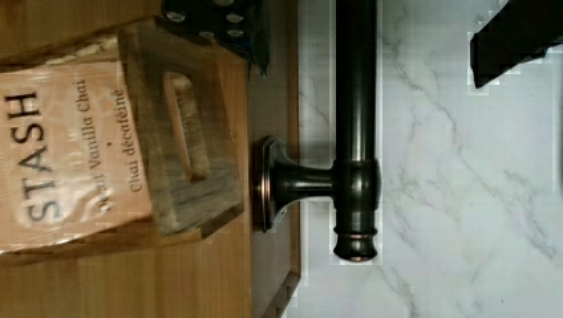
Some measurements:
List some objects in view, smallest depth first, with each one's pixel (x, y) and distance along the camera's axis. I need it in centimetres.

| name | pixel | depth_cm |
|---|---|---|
| orange tea packet | [71, 158] | 15.3 |
| small wooden crate | [186, 137] | 15.5 |

